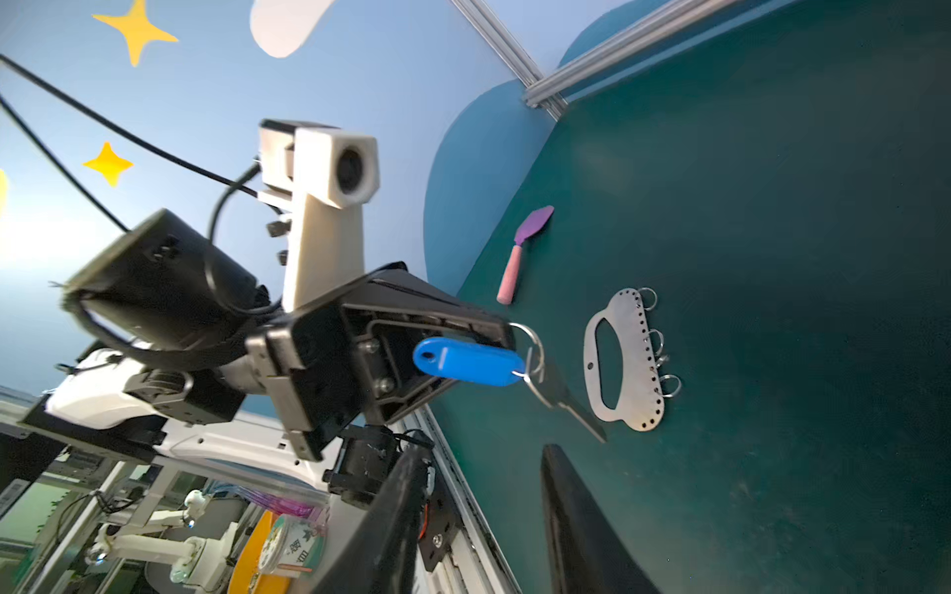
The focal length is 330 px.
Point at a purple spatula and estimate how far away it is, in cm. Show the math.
Pixel: (533, 223)
Edges: (498, 301), (540, 208)
Apparent size = sqrt((540 - 498)^2 + (301 - 208)^2) = 102 px
Real size ≈ 19.4 cm
Depth = focal length * real size / apparent size = 330 * 19.4 / 102 = 62.8 cm
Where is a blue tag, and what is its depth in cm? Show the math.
Pixel: (444, 357)
Edges: (413, 351), (523, 372)
Apparent size = sqrt((523 - 413)^2 + (372 - 351)^2) = 112 px
Real size ≈ 4.6 cm
Depth = focal length * real size / apparent size = 330 * 4.6 / 112 = 13.6 cm
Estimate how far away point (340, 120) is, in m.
0.661
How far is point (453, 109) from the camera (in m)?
0.753
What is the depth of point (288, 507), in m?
0.683
